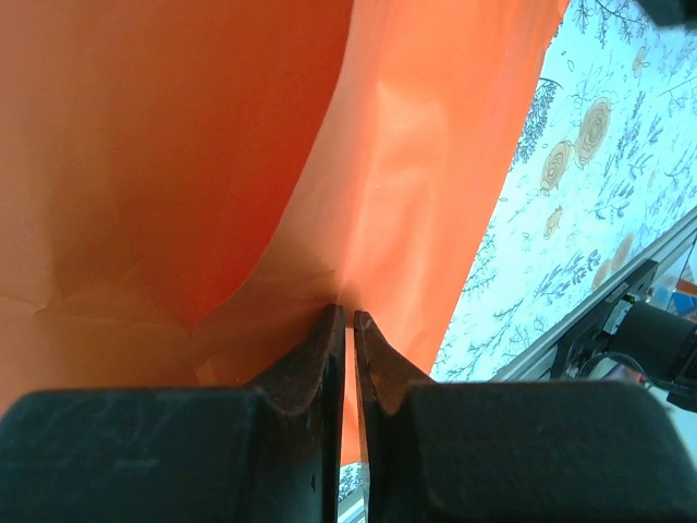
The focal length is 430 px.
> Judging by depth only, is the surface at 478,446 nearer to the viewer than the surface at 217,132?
yes
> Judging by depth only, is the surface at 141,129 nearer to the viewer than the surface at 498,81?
yes
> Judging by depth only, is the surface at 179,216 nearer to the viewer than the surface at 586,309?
yes
